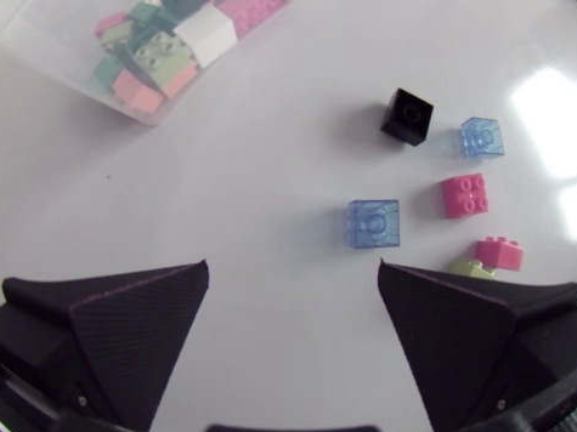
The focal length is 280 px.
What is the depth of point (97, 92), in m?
0.117
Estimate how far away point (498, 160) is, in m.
0.201
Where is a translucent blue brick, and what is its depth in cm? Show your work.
Position in the image: (372, 214)
Edges: (373, 200), (373, 246)
Size in the image = 246 - 200 = 46 px
True size ≈ 3.0 cm
Depth = focal length × true size / size in the image = 280 × 3.0 / 46 = 18.3 cm
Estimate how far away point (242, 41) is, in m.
0.209
